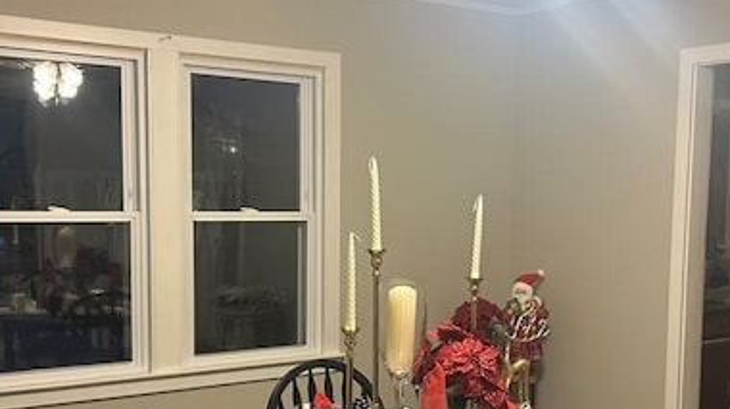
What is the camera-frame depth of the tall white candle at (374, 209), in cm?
224.0
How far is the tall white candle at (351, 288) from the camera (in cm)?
226.8
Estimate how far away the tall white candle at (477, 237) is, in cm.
245.2
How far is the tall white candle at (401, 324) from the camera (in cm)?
252.7
